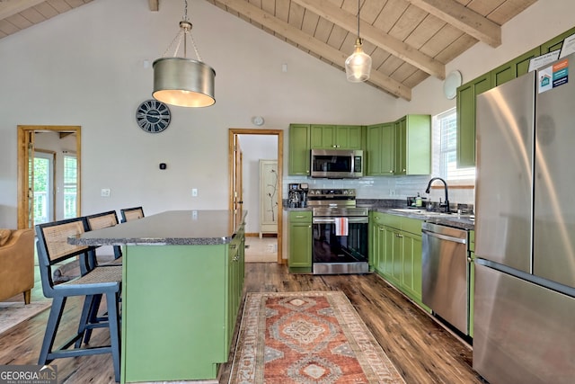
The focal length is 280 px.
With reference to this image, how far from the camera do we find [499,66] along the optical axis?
249 centimetres

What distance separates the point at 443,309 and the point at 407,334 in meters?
0.38

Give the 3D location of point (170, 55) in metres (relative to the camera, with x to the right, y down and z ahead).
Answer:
(-1.79, -2.08, 4.27)

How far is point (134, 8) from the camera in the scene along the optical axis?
421cm

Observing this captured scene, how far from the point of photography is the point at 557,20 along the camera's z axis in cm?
205

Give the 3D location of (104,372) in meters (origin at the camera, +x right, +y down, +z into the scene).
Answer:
(-1.15, 1.13, 1.75)

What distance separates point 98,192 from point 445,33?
496 centimetres

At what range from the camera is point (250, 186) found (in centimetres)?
677

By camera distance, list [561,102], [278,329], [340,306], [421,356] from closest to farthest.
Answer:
1. [561,102]
2. [421,356]
3. [278,329]
4. [340,306]

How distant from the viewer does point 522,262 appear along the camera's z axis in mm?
1405

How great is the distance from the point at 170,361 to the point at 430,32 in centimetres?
377

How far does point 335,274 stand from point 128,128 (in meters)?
3.71

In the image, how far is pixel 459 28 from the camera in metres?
2.57

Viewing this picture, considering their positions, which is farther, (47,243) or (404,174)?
(404,174)

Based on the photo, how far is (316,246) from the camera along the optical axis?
150 inches

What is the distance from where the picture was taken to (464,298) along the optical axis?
6.91ft

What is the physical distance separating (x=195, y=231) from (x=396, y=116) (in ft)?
13.1

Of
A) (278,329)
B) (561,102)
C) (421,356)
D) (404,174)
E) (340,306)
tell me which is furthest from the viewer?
(404,174)

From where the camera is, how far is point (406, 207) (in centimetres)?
396

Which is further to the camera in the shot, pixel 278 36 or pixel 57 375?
pixel 278 36

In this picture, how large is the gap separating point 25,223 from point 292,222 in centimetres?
390

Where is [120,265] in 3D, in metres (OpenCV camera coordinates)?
(-1.20, 0.53, 2.02)
